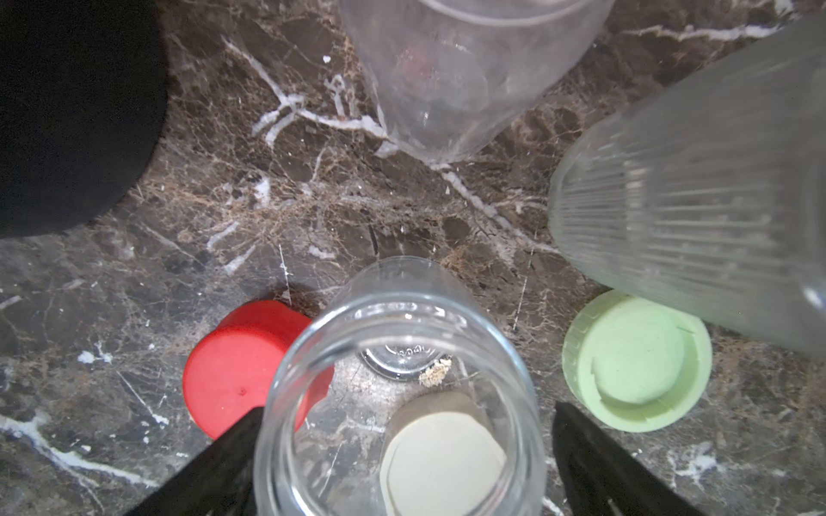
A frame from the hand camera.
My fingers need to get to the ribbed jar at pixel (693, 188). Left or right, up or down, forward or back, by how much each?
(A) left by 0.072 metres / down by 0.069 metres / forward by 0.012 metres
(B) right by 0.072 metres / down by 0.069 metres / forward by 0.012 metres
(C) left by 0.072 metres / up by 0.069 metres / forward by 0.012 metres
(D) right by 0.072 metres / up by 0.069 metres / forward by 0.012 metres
D
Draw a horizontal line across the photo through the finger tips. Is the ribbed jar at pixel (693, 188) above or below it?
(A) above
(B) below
A
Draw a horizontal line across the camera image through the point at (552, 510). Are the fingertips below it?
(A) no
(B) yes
A
